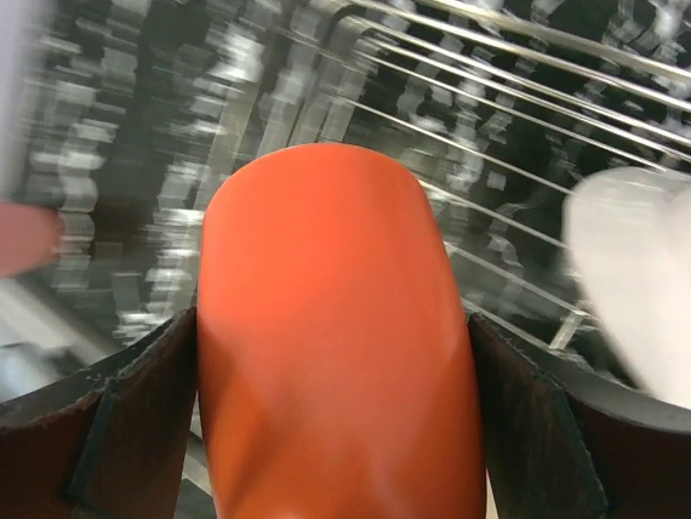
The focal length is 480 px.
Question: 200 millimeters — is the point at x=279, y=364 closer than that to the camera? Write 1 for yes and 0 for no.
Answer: 1

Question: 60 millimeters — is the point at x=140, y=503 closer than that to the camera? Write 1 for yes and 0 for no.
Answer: 0

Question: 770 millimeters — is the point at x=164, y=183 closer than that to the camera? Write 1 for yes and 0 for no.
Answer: 1

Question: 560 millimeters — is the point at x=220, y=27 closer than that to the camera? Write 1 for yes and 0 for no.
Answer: 1

